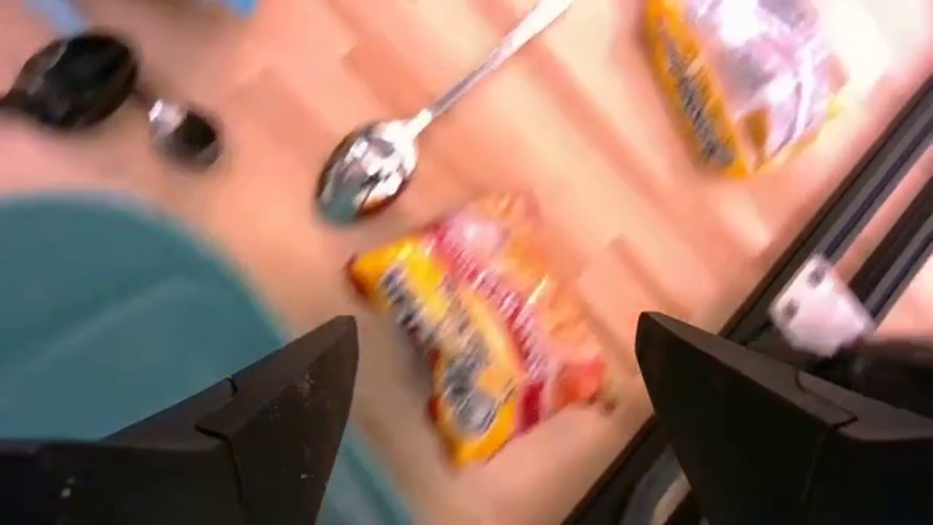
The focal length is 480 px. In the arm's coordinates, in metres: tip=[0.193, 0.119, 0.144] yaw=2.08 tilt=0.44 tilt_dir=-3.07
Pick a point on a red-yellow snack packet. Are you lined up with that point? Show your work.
Red-yellow snack packet: at (481, 343)
Spot straight below the gripper: (441, 312)
Offset right in the image ~ 0.019 m
Offset up in the image ~ -0.015 m
Image right, in the arm's axes = (cos(yaw), sin(yaw)) = (cos(2.08), sin(2.08)) = (-0.487, 0.873)
Image up, in the arm's axes = (-sin(yaw), cos(yaw)) = (-0.873, -0.487)
Move = offset right * image right + offset up * image up = 0.019 * (-0.487, 0.873) + (-0.015) * (-0.873, -0.487) = (0.004, 0.024) m
New position = tip + move = (0.193, 0.119) + (0.004, 0.024) = (0.197, 0.143) m
Distance to move = sqrt(0.004**2 + 0.024**2) = 0.024 m
Lined up (within 0.02 m)? 0.024 >= 0.02, so no
